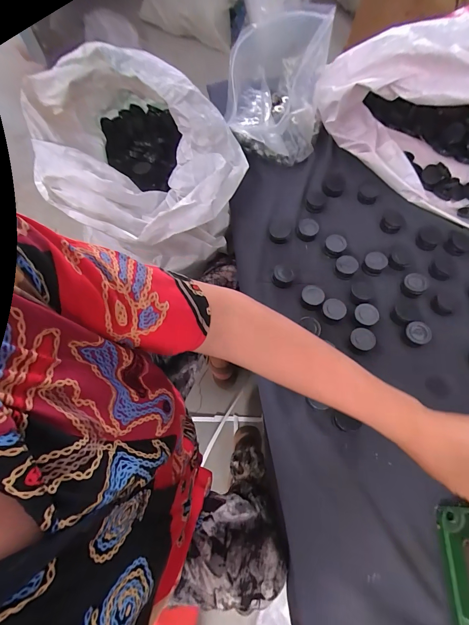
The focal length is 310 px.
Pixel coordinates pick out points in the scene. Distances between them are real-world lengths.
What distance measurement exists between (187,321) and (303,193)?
1.222 ft

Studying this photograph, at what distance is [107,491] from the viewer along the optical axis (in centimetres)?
22.2

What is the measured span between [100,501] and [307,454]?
25.2cm

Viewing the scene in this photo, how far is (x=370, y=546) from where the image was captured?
0.341m

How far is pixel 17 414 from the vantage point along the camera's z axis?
0.181 metres

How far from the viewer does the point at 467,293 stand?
0.462m

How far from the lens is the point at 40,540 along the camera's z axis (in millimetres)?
180

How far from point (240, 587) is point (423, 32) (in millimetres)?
755

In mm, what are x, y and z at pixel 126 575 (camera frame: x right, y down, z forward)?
(-88, 214, 250)

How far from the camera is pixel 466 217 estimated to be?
0.520 metres

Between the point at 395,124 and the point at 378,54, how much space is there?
0.671 feet

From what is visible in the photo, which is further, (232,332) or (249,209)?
(249,209)

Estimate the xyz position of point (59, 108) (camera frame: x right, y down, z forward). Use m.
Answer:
(-0.275, -0.319, 0.481)

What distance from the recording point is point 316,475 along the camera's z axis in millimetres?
373

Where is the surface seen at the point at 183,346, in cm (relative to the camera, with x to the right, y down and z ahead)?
(-5.0, 3.3, 30.2)

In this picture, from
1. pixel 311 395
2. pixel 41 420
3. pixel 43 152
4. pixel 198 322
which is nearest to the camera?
pixel 41 420

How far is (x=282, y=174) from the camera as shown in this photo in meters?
0.570

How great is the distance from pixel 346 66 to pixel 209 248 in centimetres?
34.9

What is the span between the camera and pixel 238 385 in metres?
0.884

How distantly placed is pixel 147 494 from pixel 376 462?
27.0 cm

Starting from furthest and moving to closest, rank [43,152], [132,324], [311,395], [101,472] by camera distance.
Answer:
[43,152] > [311,395] > [132,324] > [101,472]

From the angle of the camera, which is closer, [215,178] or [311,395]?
[311,395]

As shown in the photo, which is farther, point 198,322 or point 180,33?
point 180,33
